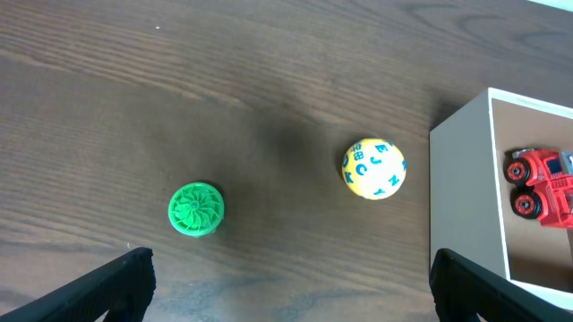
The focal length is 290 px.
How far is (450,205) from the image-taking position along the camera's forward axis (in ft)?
1.00

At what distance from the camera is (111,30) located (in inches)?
14.35

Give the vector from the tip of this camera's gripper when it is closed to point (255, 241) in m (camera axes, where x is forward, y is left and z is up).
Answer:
(0.204, 0.033, -0.049)

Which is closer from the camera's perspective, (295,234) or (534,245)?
(295,234)

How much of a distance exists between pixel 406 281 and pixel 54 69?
0.46 metres

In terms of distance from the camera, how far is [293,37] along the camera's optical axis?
0.41 metres

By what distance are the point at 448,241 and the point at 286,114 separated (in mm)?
225

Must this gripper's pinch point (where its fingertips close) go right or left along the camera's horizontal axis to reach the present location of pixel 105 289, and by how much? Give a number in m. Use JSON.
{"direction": "left", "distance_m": 0.045}

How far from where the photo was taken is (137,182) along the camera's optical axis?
0.30 m

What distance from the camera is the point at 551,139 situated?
34.2cm

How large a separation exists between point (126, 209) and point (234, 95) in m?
0.17

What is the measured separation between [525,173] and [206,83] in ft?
1.31

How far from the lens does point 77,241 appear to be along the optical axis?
0.27 meters

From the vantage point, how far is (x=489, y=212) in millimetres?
247

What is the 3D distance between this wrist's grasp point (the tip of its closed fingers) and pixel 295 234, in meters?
0.22

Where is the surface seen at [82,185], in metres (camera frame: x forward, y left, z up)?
(0.292, 0.209, -0.025)

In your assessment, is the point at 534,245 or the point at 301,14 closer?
the point at 534,245

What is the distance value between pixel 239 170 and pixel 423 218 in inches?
8.69

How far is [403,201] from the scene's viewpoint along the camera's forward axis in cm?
34.2

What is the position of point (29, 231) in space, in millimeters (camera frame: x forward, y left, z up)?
(270, 244, -66)

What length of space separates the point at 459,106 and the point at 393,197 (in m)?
0.18

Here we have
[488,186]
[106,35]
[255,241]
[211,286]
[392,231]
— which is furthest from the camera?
[106,35]

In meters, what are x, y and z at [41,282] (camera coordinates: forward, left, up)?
(0.257, 0.221, -0.108)

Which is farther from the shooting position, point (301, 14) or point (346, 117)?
point (301, 14)

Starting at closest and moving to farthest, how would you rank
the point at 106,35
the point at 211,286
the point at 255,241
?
the point at 211,286 < the point at 255,241 < the point at 106,35

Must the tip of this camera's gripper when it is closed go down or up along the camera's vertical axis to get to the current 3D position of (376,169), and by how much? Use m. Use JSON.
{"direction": "up", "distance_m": 0.026}

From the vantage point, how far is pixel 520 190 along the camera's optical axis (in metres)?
0.36
